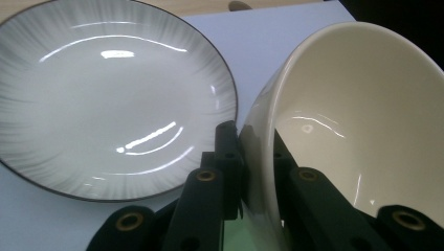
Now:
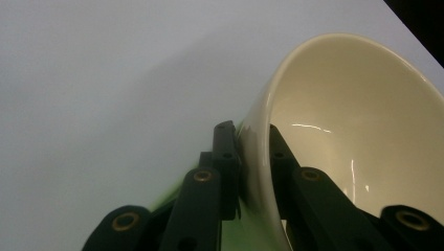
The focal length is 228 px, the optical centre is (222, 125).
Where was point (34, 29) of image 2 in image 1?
[253, 78]
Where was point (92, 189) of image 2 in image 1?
hidden
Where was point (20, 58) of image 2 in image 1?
[250, 88]
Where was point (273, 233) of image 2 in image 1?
on the gripper
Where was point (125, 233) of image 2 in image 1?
on the gripper
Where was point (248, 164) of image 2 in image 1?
on the gripper
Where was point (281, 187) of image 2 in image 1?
on the gripper
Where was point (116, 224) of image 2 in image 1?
on the gripper
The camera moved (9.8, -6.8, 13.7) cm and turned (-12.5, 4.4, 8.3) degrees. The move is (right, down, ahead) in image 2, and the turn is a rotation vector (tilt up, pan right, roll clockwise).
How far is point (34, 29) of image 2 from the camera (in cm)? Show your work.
Match in image 1: (253, 78)
Lens distortion: small
With the camera's turn undone = (253, 78) rotated by (12.5, -4.4, -8.3) degrees = (226, 20)
Parallax in x = 226 - 34 = 192 px
Pixels from centre = 226 - 222 = 4 px
Depth = (focal length * move right - pixels from centre * move ahead) / parallax = (228 * 9.8 - 4 * 13.7) / 192 = (2234.4 - 54.8) / 192 = 2179.6 / 192 = 11.4 cm
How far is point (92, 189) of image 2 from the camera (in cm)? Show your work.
Match in image 1: hidden, so can't triangulate
Depth ≈ 10.3 cm
